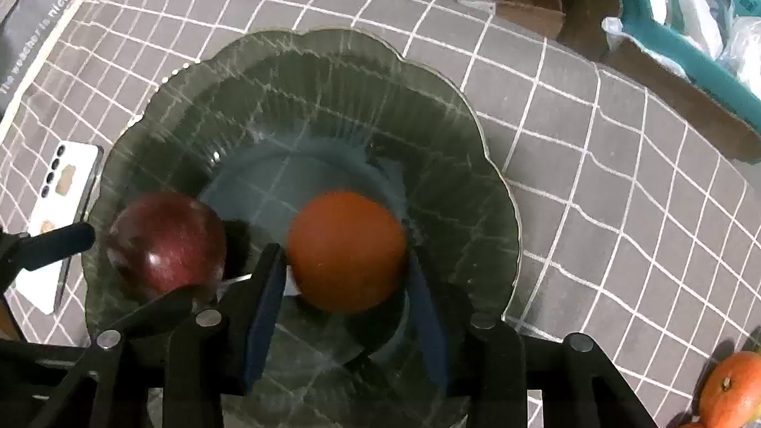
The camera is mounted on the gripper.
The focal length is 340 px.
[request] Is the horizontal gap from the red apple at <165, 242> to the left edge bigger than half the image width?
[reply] no
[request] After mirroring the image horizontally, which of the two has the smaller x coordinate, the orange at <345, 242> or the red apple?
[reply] the orange
